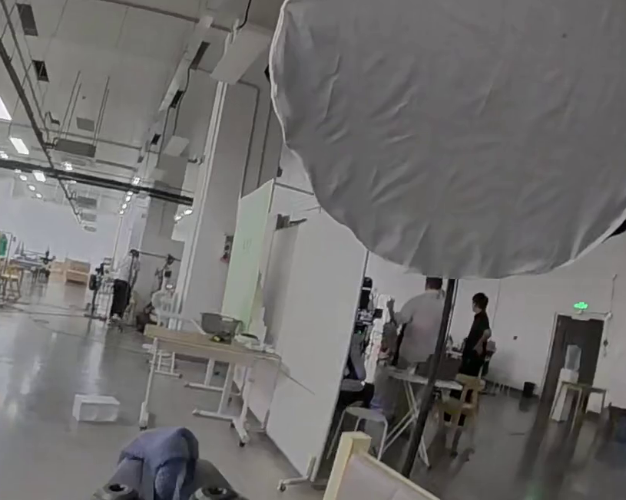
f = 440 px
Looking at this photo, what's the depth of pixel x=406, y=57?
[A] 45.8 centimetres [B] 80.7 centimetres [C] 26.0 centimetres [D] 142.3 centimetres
B
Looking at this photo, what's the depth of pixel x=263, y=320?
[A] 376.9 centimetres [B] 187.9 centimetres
A
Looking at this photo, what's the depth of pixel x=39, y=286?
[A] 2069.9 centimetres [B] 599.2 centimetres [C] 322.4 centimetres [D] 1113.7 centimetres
B
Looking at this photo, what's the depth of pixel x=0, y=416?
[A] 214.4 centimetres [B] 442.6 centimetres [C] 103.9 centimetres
A
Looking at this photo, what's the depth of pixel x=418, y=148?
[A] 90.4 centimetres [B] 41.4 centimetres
A
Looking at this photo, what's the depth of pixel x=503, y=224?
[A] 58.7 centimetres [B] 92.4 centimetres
B
